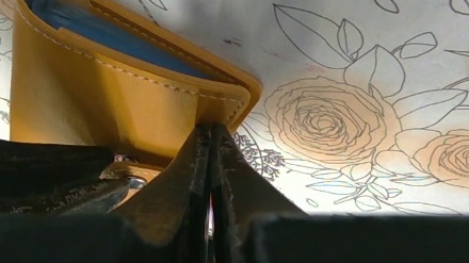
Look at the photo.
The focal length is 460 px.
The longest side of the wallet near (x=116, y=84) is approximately 8cm.
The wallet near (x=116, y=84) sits 13cm from the camera.
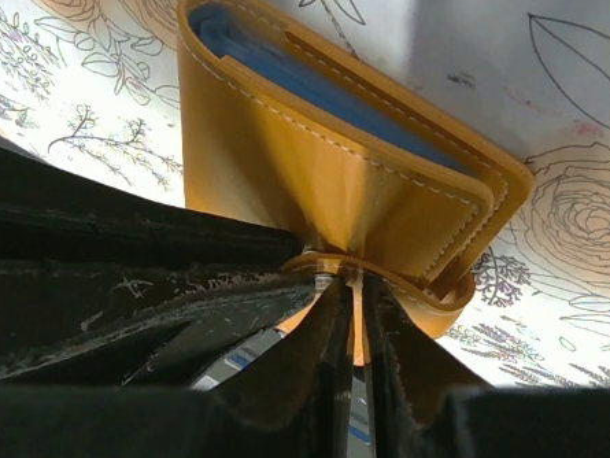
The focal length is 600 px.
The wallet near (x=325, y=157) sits 12cm from the camera.
